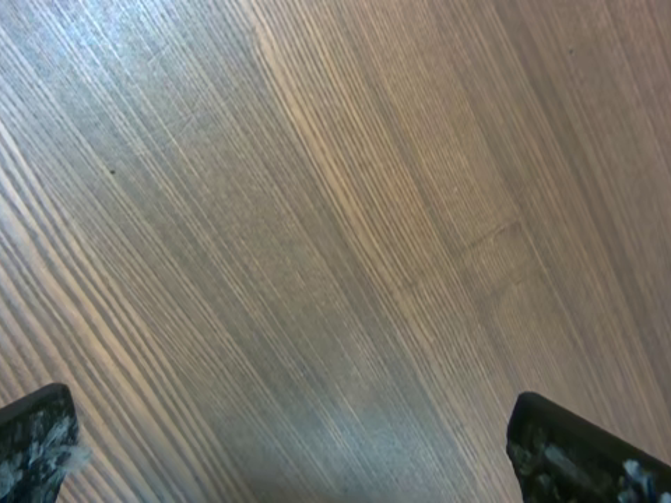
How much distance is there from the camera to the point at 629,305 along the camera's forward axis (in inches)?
12.81

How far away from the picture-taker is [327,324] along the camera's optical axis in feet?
0.856

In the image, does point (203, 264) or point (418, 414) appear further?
point (418, 414)

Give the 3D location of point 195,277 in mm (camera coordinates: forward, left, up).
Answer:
(235, 74, -14)

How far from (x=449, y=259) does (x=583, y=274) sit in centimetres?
10.0

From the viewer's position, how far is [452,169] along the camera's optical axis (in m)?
0.271

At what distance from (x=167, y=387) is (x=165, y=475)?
0.052 metres

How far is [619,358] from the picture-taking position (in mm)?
330

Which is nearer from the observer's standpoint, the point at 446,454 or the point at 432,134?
the point at 432,134

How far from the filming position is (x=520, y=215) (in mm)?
289

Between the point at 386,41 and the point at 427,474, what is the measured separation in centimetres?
26.4

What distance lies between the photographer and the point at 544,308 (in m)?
0.305

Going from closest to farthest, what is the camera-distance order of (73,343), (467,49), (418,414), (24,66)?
1. (24,66)
2. (73,343)
3. (467,49)
4. (418,414)

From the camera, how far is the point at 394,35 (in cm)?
24.9

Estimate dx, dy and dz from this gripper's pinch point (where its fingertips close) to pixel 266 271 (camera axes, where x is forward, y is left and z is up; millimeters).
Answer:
(151, 29, 23)

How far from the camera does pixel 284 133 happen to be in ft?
0.782

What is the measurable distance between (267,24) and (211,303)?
0.148 meters

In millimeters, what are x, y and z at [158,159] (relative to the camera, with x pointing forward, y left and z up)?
(221, 89, 46)

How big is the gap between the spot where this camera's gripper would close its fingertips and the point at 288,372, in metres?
0.168

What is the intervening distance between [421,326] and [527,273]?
78 mm

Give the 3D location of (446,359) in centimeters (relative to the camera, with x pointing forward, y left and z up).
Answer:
(28.8, -6.8, -6.7)

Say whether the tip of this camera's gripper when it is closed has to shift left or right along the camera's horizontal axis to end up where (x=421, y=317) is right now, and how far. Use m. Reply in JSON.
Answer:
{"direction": "right", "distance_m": 0.060}

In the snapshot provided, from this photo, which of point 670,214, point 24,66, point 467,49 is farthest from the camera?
point 670,214

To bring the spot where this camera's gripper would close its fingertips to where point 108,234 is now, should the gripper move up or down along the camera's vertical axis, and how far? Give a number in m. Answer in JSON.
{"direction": "up", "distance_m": 0.043}

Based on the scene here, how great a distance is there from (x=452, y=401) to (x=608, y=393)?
12.3cm

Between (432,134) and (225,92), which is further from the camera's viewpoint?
(432,134)

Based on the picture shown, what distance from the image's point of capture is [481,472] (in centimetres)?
30.9
